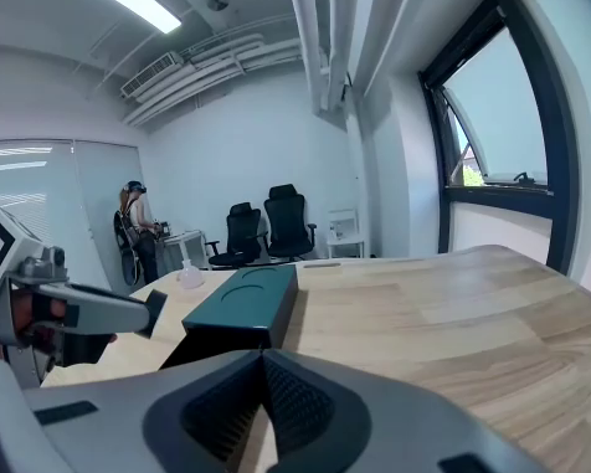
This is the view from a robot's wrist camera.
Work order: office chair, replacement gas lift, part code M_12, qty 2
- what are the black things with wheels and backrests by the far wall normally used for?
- They're office chairs, used for sitting at a desk.
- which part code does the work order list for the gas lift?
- The gas lift's part code is M_12.
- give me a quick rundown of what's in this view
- A gripper's jaws fill the bottom of the frame, over a light wood table with a dark green box-shaped object on it and another gripper at the left. Behind the table are two black office chairs against a white wall, and a person wearing a headset stands at the left. There's a dark-framed window on the right and exposed pipes along the ceiling.
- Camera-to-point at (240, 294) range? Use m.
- About 0.32 m.
